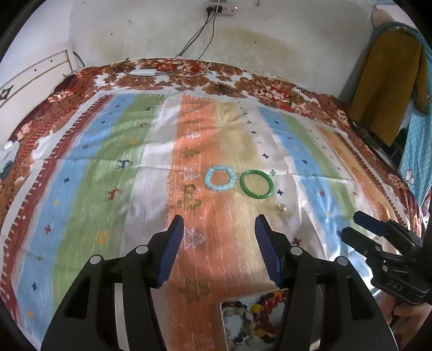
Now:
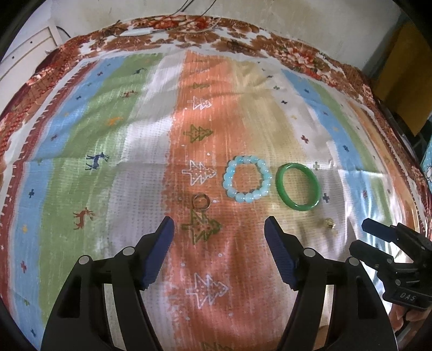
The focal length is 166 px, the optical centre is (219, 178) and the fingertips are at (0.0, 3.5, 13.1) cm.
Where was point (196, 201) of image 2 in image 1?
[187, 188]
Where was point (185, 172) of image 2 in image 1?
[181, 173]
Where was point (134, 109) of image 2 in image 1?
[147, 135]
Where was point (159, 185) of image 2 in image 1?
[165, 179]
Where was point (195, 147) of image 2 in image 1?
[187, 160]
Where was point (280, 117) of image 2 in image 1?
[247, 142]
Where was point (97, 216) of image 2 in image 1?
[124, 192]
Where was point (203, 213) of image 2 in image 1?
[191, 195]
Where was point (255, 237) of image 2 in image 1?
[224, 210]
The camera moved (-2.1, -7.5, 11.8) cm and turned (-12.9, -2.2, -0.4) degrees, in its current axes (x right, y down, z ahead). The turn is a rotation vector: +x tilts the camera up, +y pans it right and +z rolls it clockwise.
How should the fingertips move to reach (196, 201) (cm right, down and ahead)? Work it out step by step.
Same point in image 1: (187, 188)
Lens distortion: small
Corrected for the turn = (187, 188) rotated by (12.9, 2.2, 0.4) degrees = (193, 150)
Parallax in y = 150 - 201 = -51 px
Pixels from centre = 150 - 178 = -28 px
Depth = (focal length · move down - pixels from centre · move ahead) / parallax = (166 · (-7.5) - (-28) · 11.8) / (-51) = (-1245 - (-330.4)) / (-51) = -914.6 / (-51) = 17.9 cm
Right of the camera ≈ -2.4 cm
Down from the camera ≈ 2.6 cm
From the fingertips = (right, down, depth) - fingertips = (-2.4, 2.6, 17.9) - (0.0, 3.5, 13.1) = (-2.4, -0.9, 4.8) cm
Between the fingers? no
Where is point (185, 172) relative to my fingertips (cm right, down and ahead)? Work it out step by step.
Same point in image 1: (181, 173)
Lens distortion: small
Corrected for the turn = (181, 173) rotated by (12.9, 2.2, 0.4) degrees = (187, 135)
Parallax in y = 135 - 172 = -37 px
Pixels from centre = 135 - 178 = -43 px
Depth = (focal length · move down - pixels from centre · move ahead) / parallax = (166 · (-7.5) - (-43) · 11.8) / (-37) = (-1245 - (-507.4)) / (-37) = -737.6 / (-37) = 19.9 cm
Right of the camera = (x - centre x) · depth / focal length = (185 - 219) · 19.9 / 166 = -4.1 cm
Down from the camera = (y - centre y) · depth / focal length = (172 - 178) · 19.9 / 166 = -0.7 cm
From the fingertips = (right, down, depth) - fingertips = (-4.1, -0.7, 19.9) - (0.0, 3.5, 13.1) = (-4.1, -4.2, 6.8) cm
Between the fingers? no
